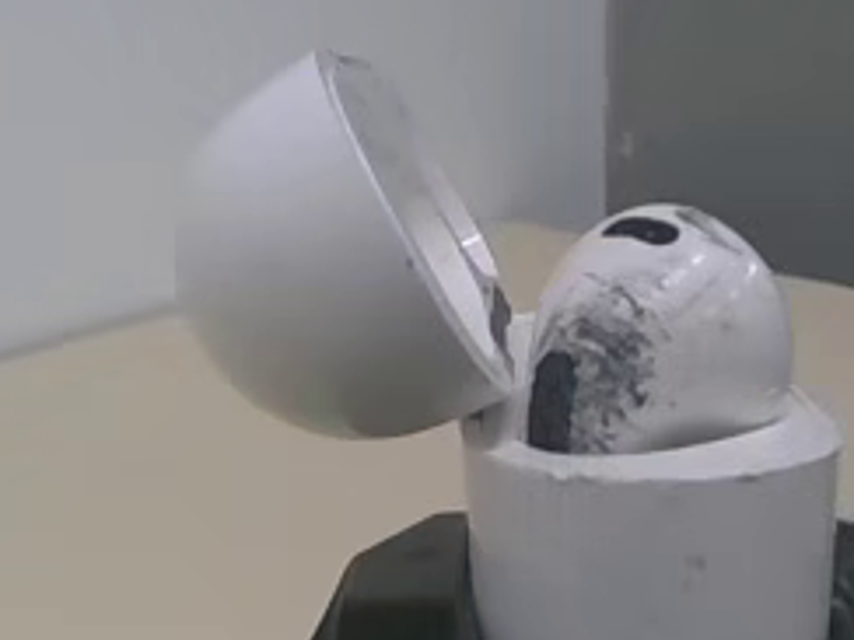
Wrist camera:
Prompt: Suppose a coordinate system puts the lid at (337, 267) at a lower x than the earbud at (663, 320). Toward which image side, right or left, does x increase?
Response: right

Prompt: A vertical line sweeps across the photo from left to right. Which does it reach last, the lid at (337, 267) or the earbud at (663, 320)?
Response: the earbud

